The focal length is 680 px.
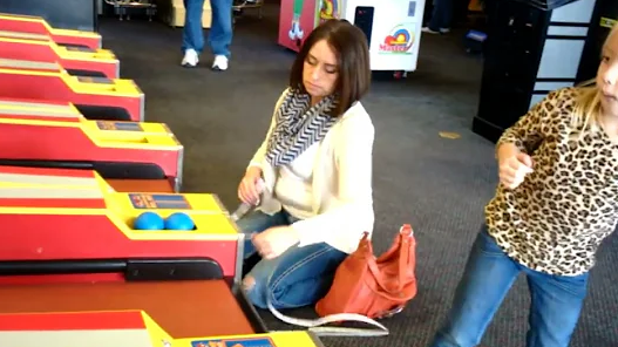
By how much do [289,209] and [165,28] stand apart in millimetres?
5304

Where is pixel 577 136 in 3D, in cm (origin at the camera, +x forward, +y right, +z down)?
(136, 53, -7)

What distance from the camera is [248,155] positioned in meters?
3.52

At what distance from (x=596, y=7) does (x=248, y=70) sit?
8.65 feet

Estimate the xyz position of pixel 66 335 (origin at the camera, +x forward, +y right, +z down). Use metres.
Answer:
(0.73, -0.26, 0.17)

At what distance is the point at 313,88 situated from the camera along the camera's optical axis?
6.32ft

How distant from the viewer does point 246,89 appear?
15.9ft

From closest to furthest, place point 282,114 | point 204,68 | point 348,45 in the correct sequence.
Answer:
point 348,45, point 282,114, point 204,68

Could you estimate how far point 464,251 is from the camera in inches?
106

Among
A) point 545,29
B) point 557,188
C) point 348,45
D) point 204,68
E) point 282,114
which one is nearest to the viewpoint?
point 557,188

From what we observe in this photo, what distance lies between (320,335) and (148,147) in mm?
872

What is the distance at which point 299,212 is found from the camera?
2.13m

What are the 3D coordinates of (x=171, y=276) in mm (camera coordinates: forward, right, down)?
(1053, -212, 159)

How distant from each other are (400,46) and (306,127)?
3732 millimetres

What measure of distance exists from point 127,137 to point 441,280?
4.44ft

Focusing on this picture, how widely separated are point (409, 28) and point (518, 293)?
344 centimetres

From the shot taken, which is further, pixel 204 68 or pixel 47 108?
pixel 204 68

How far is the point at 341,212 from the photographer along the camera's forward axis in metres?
1.87

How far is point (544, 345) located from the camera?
5.05ft

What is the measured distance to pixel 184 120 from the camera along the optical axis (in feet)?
13.1

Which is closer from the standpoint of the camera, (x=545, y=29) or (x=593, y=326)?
(x=593, y=326)

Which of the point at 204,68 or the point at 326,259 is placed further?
the point at 204,68

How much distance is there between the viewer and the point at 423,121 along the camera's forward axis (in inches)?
179
